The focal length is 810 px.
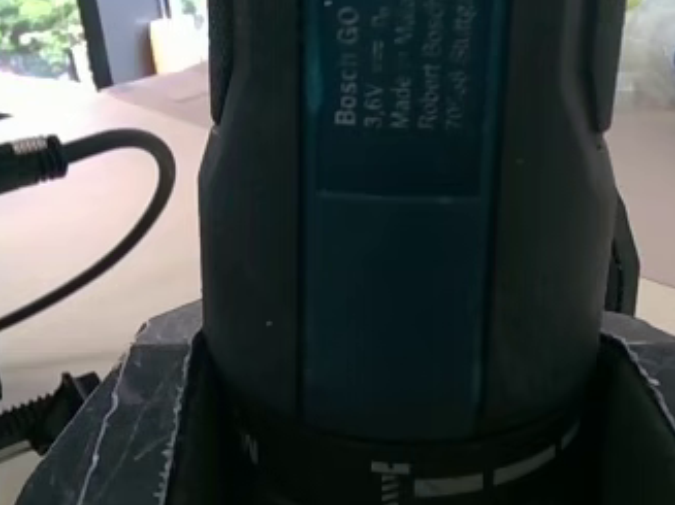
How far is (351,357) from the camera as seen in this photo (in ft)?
0.22

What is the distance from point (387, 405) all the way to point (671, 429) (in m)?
0.02

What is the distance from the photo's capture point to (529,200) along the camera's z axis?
0.209ft

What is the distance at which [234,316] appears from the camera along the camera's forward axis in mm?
71

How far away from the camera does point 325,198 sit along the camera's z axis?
6.4cm

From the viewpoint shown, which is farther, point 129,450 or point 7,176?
point 7,176

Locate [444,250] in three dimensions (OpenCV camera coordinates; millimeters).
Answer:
(8, 0, 64)

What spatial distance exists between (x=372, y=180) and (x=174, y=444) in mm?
26

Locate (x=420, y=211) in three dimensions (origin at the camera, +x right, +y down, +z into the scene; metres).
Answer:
(0.006, -0.003, 0.063)

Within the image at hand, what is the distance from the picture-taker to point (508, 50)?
6.0 centimetres

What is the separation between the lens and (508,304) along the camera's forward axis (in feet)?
0.21

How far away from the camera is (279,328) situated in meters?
0.07

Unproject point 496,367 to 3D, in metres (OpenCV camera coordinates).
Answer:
(0.013, 0.009, 0.067)

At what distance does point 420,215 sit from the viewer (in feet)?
0.21

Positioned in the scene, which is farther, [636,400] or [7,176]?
[7,176]

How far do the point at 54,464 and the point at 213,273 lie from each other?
0.067 feet

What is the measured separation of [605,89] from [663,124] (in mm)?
499

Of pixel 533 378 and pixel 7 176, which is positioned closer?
pixel 533 378

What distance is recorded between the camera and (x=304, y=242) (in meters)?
0.07

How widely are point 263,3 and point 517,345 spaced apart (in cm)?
3.4
